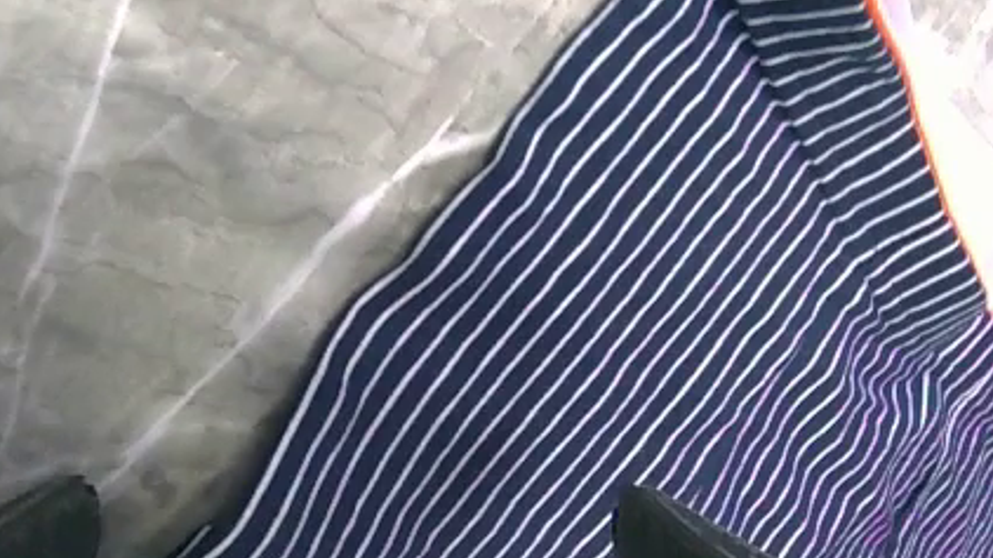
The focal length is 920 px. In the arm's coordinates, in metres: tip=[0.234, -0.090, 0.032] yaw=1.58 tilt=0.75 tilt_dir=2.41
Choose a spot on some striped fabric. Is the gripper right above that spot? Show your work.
Striped fabric: at (700, 286)
Spot straight below the gripper: (292, 452)
Offset right in the image ~ 0.101 m
Offset up in the image ~ 0.019 m
Image right, in the arm's axes = (cos(yaw), sin(yaw)) = (cos(1.58), sin(1.58)) = (-0.009, 1.000)
Image up, in the arm's axes = (-sin(yaw), cos(yaw)) = (-1.000, -0.009)
Move = offset right * image right + offset up * image up = 0.101 * (-0.009, 1.000) + 0.019 * (-1.000, -0.009) = (-0.020, 0.101) m
Goal = tip + move = (0.234, -0.090) + (-0.020, 0.101) = (0.214, 0.011) m
Length of the move = sqrt((-0.020)**2 + 0.101**2) = 0.103 m
Lined up (within 0.02 m)? 0.103 >= 0.02, so no
